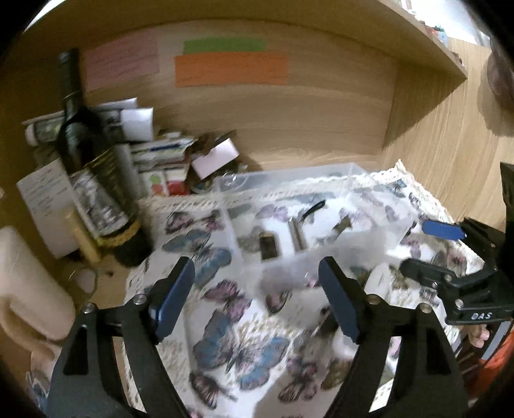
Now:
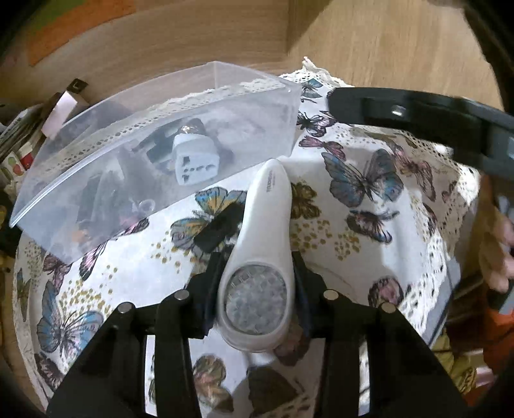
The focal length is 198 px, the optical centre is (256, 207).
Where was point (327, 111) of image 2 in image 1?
[412, 214]
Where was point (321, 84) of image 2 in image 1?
[406, 185]
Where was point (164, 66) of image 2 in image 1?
[300, 143]
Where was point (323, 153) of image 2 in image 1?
[410, 251]
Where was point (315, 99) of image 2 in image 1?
[402, 199]
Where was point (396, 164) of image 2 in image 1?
[447, 259]
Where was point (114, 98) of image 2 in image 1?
[284, 171]
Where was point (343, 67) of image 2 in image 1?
[424, 175]
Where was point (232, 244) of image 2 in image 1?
hidden
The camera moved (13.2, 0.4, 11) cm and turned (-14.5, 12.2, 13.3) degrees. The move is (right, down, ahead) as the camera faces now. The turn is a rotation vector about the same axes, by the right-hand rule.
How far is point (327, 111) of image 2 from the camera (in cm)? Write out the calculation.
Same point in image 1: (412, 214)
Lens distortion: too large to triangulate
Depth ~ 26.9 cm
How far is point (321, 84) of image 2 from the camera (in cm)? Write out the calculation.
Same point in image 1: (406, 185)
Lens distortion: too large to triangulate
Depth ~ 32.2 cm
